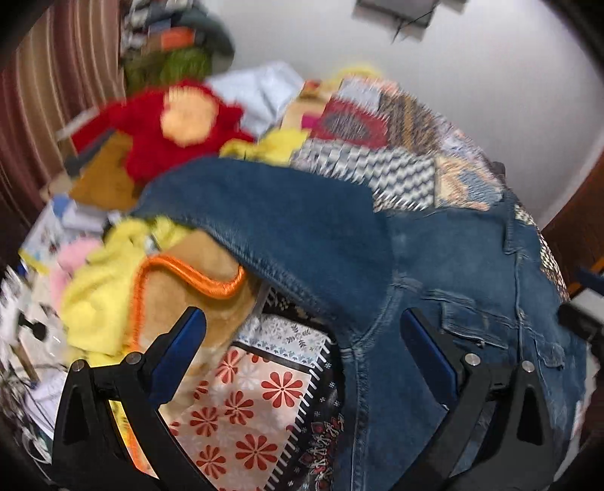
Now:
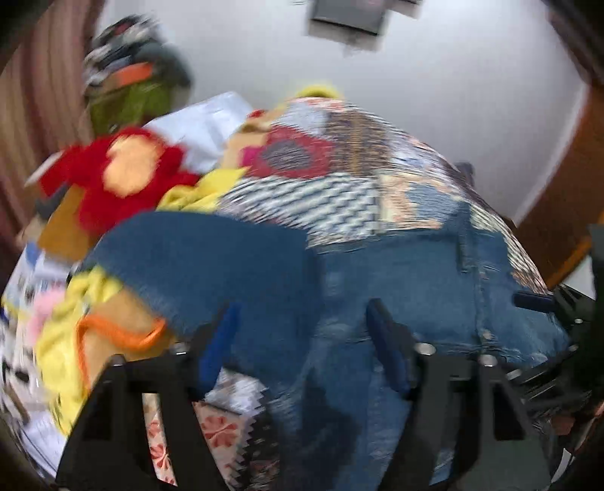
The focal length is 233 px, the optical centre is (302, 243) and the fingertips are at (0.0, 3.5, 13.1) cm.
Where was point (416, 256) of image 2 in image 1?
[470, 232]
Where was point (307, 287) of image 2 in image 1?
[379, 244]
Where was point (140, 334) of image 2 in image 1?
[221, 278]
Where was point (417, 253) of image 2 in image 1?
[471, 229]
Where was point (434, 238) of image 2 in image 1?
[484, 218]
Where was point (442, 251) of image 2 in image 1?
[490, 231]
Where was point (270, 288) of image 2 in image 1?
[348, 239]
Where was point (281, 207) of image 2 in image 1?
[351, 170]
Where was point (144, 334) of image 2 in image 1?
[227, 279]
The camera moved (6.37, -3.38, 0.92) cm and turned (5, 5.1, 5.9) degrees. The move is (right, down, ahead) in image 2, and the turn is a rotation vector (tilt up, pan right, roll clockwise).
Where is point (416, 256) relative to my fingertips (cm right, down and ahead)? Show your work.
In image 1: (470, 232)
Lens distortion: too large to triangulate
Estimated depth ≈ 28.4 cm
Right of the camera ≈ 15.3 cm
Down from the camera ≈ 1.7 cm
Offset = (right, down, depth) - fingertips = (15.3, 1.7, 28.4) - (0.0, 3.5, 13.1) = (15.3, -1.8, 15.3) cm
Is that point where the fingertips would close? no
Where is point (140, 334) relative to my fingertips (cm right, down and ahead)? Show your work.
In image 1: (221, 278)
Lens distortion: too large to triangulate
Estimated depth ≈ 15.5 cm
Right of the camera ≈ -14.2 cm
Down from the camera ≈ 7.9 cm
Offset = (right, down, depth) - fingertips = (-14.2, 7.9, 15.5) - (0.0, 3.5, 13.1) = (-14.2, 4.4, 2.4) cm
Is that point where the fingertips would close? no
